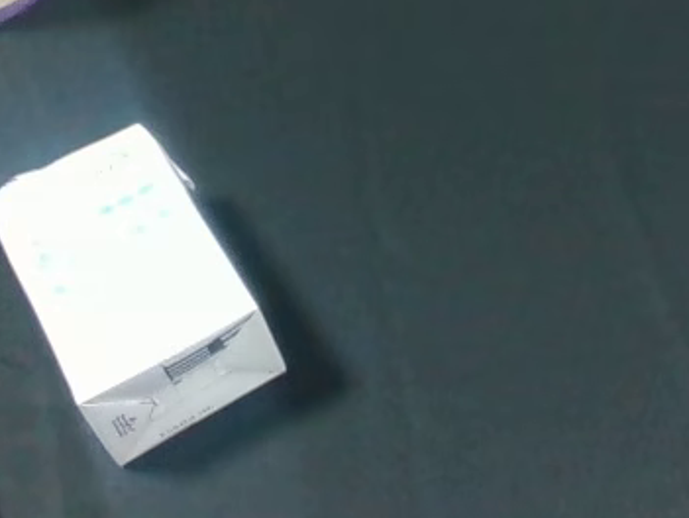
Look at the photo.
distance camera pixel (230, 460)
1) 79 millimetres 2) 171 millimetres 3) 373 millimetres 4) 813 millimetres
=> 3) 373 millimetres
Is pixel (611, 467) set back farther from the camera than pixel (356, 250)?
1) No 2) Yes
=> 1) No
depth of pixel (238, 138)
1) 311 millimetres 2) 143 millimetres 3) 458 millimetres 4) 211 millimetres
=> 3) 458 millimetres
